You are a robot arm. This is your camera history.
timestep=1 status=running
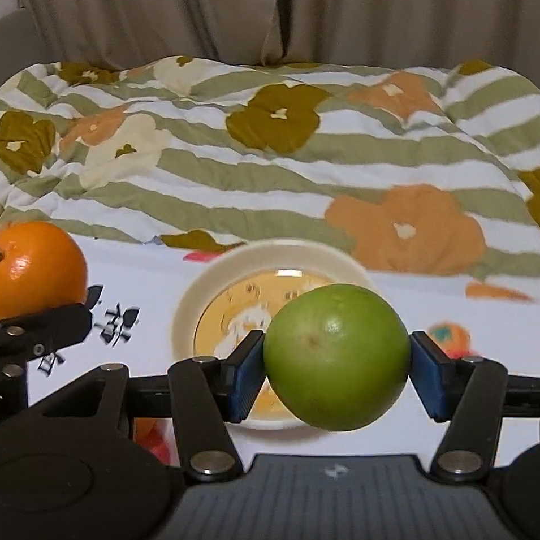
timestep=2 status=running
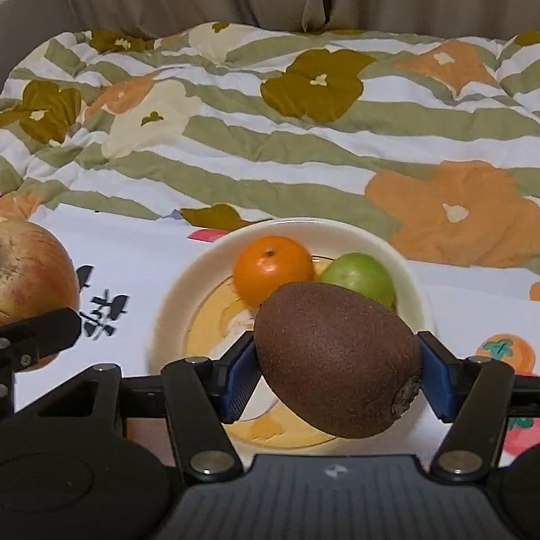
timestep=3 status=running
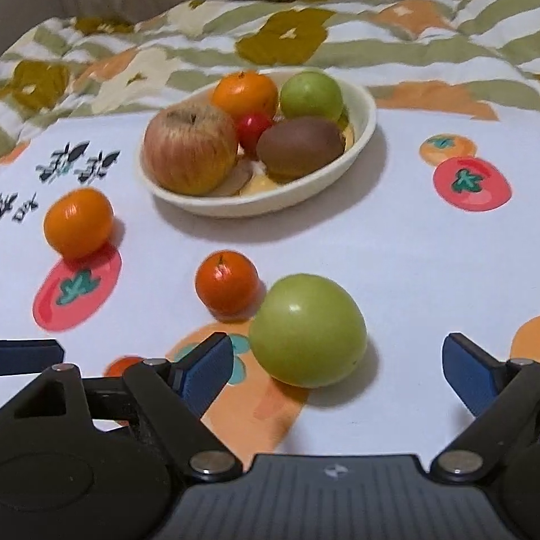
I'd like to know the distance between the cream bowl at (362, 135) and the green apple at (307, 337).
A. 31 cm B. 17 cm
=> B.
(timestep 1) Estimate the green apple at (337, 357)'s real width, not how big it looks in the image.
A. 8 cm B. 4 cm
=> B.
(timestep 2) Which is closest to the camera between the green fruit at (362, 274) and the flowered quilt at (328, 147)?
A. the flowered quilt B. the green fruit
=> B.
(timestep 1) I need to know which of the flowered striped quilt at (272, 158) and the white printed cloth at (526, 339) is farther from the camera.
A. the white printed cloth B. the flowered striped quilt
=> B.
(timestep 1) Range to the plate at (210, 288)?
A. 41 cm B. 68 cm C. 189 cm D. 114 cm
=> A.
